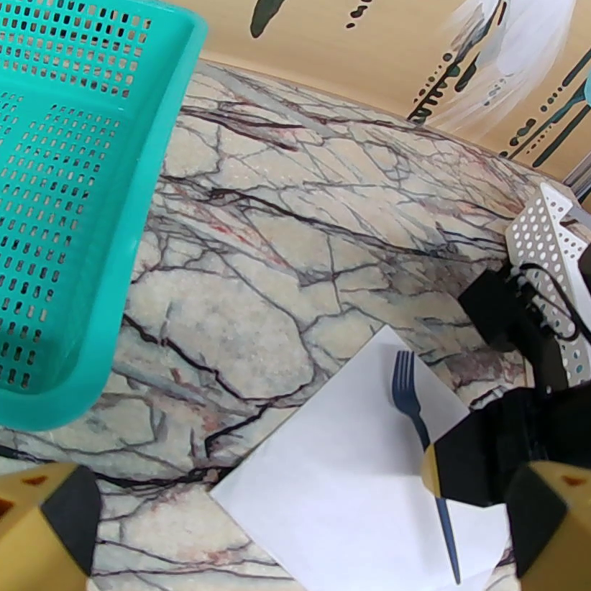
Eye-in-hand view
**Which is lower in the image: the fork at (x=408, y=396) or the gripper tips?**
the gripper tips

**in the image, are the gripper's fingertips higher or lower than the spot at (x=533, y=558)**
higher

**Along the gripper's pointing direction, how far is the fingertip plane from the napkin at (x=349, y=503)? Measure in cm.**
11.5 centimeters

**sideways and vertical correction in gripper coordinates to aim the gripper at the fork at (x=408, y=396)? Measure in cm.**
9.1 centimeters to the right, 16.8 centimeters down

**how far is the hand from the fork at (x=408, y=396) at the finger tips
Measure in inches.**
10.9 inches

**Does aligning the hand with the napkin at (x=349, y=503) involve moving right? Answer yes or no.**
yes

